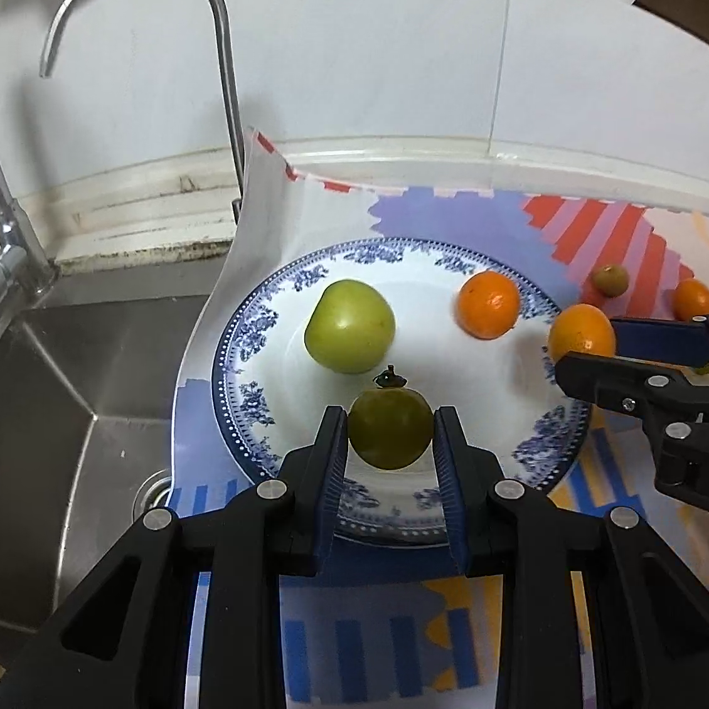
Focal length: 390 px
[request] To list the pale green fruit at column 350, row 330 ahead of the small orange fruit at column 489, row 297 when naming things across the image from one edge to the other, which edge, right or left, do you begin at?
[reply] Left.
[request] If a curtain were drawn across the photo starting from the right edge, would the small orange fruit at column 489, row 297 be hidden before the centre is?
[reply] Yes.
